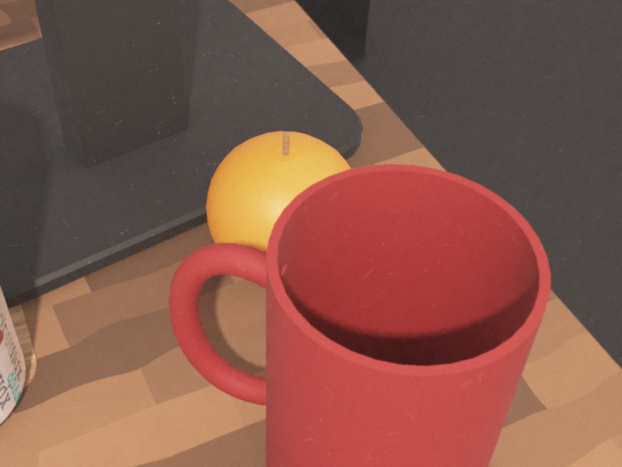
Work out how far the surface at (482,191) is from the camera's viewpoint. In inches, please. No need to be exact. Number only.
10

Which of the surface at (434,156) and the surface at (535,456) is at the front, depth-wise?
surface at (535,456)

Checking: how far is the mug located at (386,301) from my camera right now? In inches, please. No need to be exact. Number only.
12

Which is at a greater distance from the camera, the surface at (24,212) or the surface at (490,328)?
surface at (24,212)

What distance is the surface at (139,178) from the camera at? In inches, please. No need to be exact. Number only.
16

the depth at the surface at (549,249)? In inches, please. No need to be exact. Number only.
67

